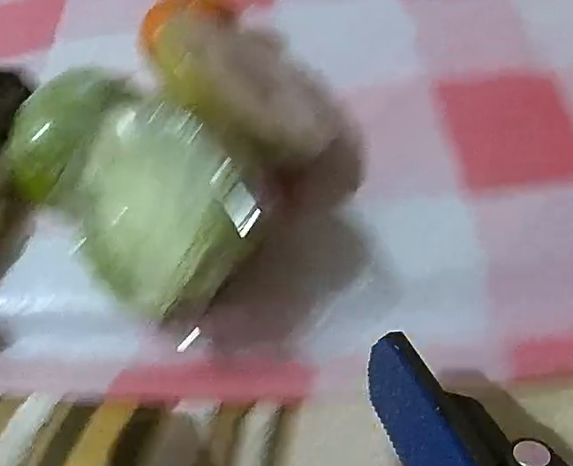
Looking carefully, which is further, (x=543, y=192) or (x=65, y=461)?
(x=543, y=192)

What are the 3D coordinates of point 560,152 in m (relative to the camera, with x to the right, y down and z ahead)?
(0.103, -0.027, 0.182)

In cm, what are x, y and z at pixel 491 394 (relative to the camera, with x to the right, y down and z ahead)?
(5.9, 4.5, 14.2)

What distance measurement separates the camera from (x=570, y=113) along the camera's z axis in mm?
190

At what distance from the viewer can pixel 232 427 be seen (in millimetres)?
138

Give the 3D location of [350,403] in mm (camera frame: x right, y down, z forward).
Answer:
(19, 46, 142)

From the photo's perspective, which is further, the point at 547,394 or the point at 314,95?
the point at 314,95

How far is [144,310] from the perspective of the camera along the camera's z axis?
14.6cm

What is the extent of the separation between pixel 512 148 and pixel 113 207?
0.455 ft

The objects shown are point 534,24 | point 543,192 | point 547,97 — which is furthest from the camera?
point 534,24

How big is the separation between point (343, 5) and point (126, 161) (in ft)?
0.456

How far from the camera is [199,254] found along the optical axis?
0.441 ft

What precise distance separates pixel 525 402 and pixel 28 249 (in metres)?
0.173

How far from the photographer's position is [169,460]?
12.8 cm

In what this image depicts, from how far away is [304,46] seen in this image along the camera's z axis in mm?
219

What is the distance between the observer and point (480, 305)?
0.159 metres

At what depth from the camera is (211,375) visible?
0.153 metres

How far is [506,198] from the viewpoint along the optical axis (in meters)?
0.176

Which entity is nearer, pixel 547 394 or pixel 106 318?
pixel 547 394

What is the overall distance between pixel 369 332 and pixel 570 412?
6.7cm

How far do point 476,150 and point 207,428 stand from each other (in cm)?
12.9

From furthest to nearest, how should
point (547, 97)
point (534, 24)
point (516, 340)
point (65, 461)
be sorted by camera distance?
point (534, 24) → point (547, 97) → point (516, 340) → point (65, 461)

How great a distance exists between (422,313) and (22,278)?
13.5 centimetres
